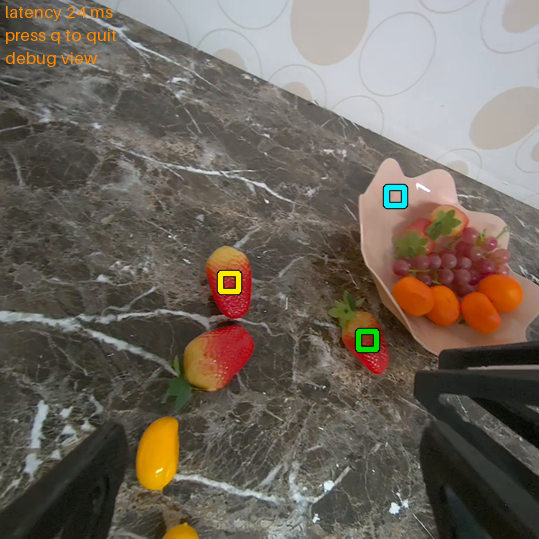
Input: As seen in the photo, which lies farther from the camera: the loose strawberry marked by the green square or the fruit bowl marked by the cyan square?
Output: the fruit bowl
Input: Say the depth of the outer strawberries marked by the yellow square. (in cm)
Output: 25.8 cm
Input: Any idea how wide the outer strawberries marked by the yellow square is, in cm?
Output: 3.7 cm
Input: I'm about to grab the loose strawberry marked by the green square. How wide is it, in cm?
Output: 3.6 cm
